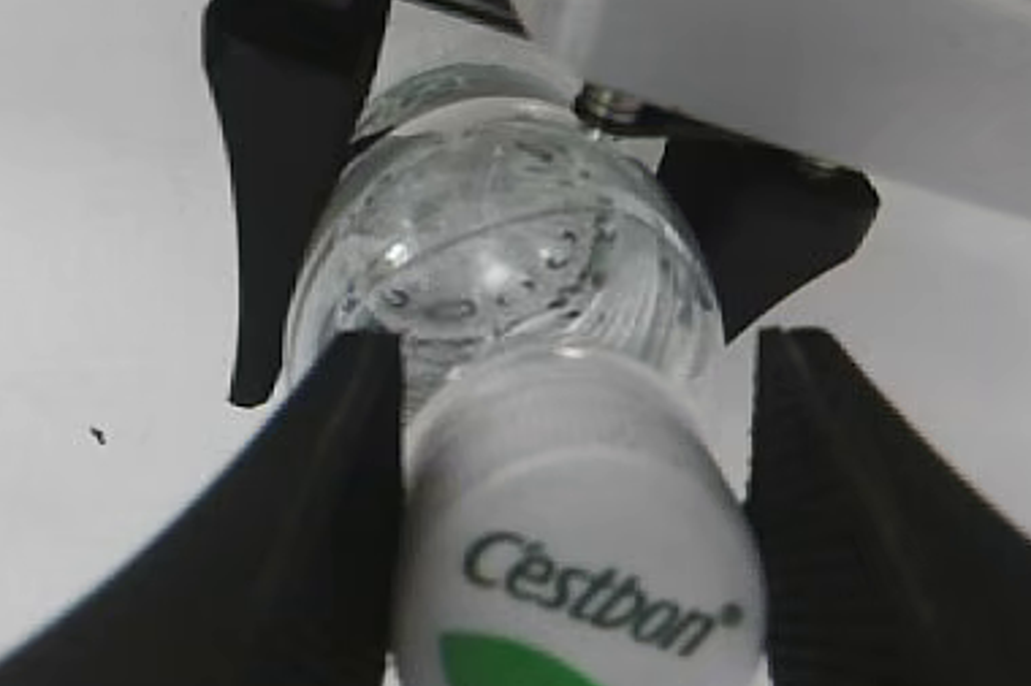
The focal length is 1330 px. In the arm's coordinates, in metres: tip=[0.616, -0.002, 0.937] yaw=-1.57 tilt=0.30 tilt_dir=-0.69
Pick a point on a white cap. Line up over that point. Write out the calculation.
White cap: pixel (581, 592)
Going straight down, the gripper lands at: (585, 435)
Error right in the picture: about -0.003 m
Error up in the picture: about -0.006 m
Picture right, in the arm's axes = (cos(yaw), sin(yaw)) = (cos(-1.57), sin(-1.57)) = (0.001, -1.000)
Picture up, in the arm's axes = (-sin(yaw), cos(yaw)) = (1.000, 0.001)
Move = error right * picture right + error up * picture up = -0.003 * (0.001, -1.000) + (-0.006) * (1.000, 0.001) = (-0.006, 0.003) m
New position = tip + move = (0.616, -0.002) + (-0.006, 0.003) = (0.610, 0.001) m
Length of the move = sqrt((-0.006)^2 + 0.003^2) = 0.007 m
Lined up before moving (within 0.02 m)? 0.007 < 0.02, so yes
